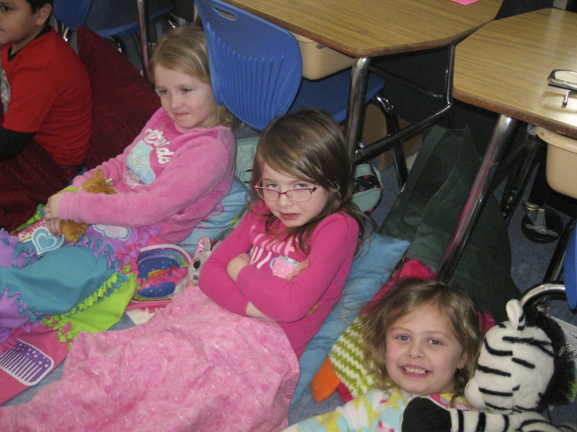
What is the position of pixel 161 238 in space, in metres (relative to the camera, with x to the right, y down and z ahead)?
(-0.43, 0.07, 1.68)

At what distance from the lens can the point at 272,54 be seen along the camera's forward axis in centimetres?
139

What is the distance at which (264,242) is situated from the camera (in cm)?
138

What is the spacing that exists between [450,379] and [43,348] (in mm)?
1184

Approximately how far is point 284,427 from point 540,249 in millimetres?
1216

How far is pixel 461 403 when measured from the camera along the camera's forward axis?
115 centimetres

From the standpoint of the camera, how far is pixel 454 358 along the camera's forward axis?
1.18 m

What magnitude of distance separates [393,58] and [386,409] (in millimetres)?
1513

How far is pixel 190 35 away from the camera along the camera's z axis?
164 centimetres

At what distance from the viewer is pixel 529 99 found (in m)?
1.02

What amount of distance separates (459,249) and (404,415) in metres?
0.50

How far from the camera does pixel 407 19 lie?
142 centimetres

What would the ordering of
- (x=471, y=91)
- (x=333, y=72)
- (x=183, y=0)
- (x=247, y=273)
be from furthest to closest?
(x=183, y=0), (x=333, y=72), (x=247, y=273), (x=471, y=91)

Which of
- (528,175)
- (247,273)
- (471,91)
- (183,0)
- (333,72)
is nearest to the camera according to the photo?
(471,91)

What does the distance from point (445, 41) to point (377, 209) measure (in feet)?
2.89

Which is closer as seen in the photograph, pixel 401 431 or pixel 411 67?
pixel 401 431

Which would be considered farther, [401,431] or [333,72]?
[333,72]

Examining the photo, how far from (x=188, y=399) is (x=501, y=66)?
1.06 meters

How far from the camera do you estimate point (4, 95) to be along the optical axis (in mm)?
1954

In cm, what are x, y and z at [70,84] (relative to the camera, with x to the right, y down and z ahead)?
(-84, -50, 192)

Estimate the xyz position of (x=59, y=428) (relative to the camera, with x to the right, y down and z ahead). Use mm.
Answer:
(-540, 501, 1183)

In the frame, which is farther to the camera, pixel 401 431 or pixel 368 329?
pixel 368 329

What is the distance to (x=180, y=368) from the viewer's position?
122 centimetres
